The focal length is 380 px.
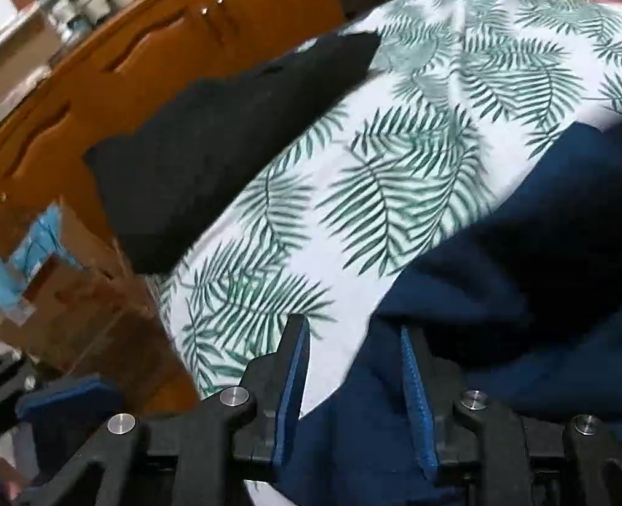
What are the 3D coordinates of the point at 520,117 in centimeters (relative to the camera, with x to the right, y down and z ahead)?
(18.9, -12.2, 29.0)

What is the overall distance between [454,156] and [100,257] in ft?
2.853

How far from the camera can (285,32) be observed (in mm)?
1003

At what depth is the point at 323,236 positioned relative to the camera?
29.8 centimetres

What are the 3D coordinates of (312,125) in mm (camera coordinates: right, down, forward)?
(0, -135, 389)

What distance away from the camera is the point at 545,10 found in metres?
0.375

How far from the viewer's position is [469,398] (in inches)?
2.81

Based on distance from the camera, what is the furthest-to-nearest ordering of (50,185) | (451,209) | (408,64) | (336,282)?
(50,185) → (408,64) → (336,282) → (451,209)

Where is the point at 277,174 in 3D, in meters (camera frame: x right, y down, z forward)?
(-0.033, -0.075, 0.359)

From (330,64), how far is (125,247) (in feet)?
0.946

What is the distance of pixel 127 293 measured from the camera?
2.749 ft

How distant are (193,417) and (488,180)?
251 millimetres

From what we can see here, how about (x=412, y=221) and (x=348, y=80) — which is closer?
(x=412, y=221)

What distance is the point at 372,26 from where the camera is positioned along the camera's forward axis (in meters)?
0.544

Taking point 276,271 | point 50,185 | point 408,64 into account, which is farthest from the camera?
point 50,185

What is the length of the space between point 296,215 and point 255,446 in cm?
26.5

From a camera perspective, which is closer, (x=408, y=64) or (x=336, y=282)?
(x=336, y=282)

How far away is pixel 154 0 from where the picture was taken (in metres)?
0.764

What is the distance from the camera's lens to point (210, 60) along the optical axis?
36.47 inches

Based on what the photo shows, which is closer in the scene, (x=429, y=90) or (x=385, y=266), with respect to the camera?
(x=385, y=266)

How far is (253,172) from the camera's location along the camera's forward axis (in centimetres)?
36.9

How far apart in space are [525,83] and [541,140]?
96 millimetres

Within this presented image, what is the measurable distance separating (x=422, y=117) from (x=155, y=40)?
0.827 m
